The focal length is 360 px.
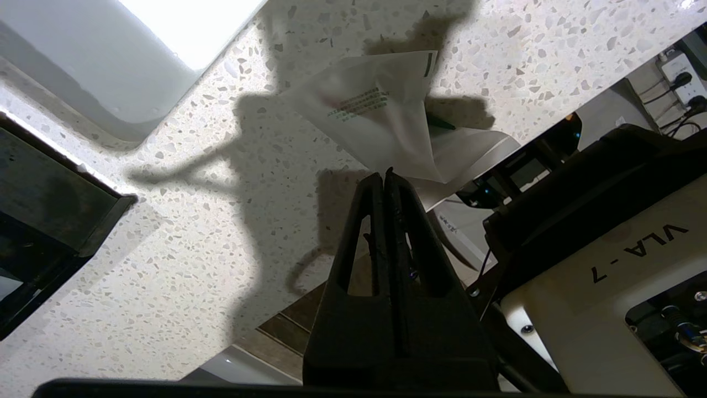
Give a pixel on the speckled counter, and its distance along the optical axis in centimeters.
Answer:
[221,231], 20.8 centimeters

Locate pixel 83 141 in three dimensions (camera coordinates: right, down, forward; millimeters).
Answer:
(-133, -31, 176)

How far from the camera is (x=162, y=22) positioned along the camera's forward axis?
151mm

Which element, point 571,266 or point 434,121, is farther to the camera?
point 571,266

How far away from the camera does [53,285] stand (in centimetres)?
16.3

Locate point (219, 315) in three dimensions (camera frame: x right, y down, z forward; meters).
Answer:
(-0.092, 0.076, 0.247)

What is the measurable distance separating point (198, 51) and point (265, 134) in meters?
0.046

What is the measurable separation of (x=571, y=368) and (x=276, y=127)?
228 millimetres

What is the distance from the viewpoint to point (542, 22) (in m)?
0.152

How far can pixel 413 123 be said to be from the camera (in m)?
0.147

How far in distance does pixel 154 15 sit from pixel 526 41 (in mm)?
159

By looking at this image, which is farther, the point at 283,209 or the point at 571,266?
the point at 571,266

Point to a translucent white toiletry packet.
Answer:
(376, 115)

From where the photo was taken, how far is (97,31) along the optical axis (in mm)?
152

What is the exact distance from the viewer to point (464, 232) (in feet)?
3.377

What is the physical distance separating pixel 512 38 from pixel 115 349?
12.63 inches

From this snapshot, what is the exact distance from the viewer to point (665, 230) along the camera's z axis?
232 mm

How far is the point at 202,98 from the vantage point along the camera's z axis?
0.545 feet

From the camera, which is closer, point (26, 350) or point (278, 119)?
point (278, 119)
